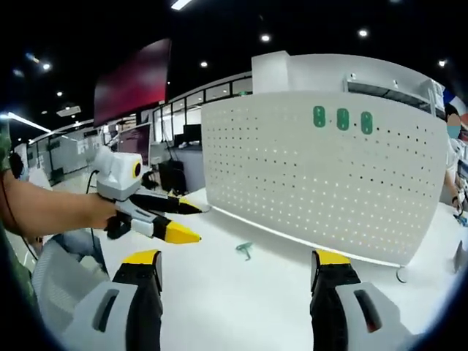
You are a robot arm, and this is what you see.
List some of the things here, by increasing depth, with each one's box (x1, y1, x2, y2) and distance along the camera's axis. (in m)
1. green plastic pegboard attachment: [336, 108, 350, 131], 0.233 m
2. green plastic pegboard attachment: [313, 106, 325, 127], 0.261 m
3. green plastic hook: [236, 242, 253, 261], 0.364 m
4. black computer monitor: [118, 124, 151, 166], 0.697 m
5. black computer monitor: [174, 134, 185, 147], 2.757 m
6. black computer monitor: [184, 124, 202, 143], 2.806 m

